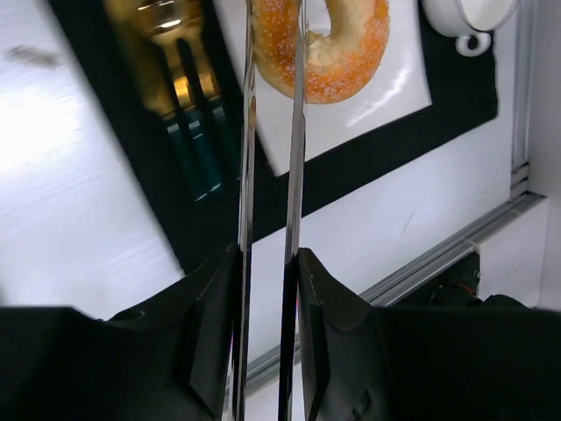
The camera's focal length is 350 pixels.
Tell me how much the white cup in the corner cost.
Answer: I can't tell what the cup cost from a photo.
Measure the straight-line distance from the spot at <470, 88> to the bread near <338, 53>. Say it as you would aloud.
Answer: thirteen inches
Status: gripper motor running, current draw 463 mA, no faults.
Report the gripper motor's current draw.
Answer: 463 mA
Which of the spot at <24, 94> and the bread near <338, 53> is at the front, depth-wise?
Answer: the bread near <338, 53>
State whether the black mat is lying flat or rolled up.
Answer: The black mat is lying flat.
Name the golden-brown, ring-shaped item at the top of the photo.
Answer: a bagel or doughnut
